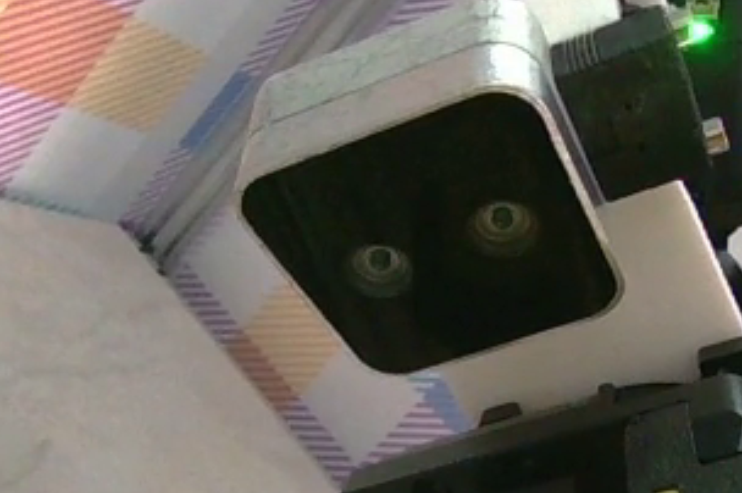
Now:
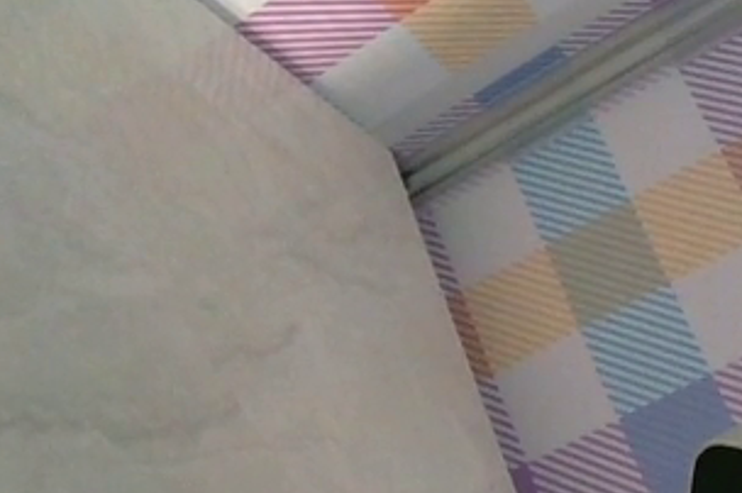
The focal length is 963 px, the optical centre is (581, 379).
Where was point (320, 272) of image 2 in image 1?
[62, 377]
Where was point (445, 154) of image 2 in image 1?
[178, 207]
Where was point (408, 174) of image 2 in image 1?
[149, 238]
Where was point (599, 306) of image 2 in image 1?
hidden
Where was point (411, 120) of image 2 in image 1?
[128, 189]
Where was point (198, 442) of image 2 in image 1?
out of view
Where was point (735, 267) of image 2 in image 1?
hidden
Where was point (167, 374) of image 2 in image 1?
out of view
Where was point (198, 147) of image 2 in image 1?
out of view
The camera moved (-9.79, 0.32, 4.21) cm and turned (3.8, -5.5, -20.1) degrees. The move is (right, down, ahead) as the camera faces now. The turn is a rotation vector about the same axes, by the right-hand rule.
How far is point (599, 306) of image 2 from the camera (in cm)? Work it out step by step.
Same point in image 1: hidden, so can't triangulate
Depth ≈ 83.8 cm
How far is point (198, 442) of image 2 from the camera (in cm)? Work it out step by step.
Same point in image 1: out of view, so can't triangulate
Depth ≈ 40.8 cm
